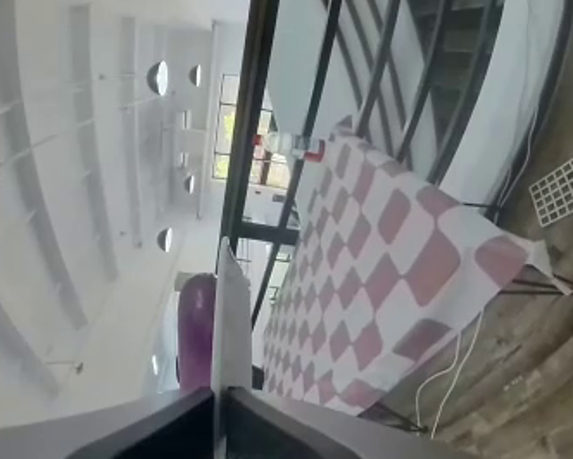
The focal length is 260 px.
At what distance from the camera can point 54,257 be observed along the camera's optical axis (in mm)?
3127

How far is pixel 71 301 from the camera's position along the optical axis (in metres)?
3.54

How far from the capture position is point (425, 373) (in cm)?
117.6

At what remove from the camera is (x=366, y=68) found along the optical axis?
6.839ft

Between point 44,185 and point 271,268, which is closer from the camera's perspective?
point 271,268

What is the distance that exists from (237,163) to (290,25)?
1.85 meters

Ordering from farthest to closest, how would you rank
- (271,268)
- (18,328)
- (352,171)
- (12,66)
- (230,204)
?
(18,328) > (12,66) > (271,268) > (230,204) > (352,171)

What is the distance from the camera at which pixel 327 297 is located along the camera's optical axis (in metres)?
0.67

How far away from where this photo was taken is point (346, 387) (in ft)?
1.55

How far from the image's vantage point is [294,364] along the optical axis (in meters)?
0.80

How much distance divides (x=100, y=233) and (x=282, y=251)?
4.82 m

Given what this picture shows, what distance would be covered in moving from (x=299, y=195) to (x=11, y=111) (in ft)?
12.35

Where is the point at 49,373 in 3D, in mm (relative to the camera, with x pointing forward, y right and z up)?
(2771, -3838, -2342)

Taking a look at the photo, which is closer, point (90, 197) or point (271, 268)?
point (271, 268)

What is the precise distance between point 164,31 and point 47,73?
3.19m

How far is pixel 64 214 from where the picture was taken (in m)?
3.29

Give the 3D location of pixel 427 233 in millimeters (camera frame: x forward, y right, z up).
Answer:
(371, 202, -3)
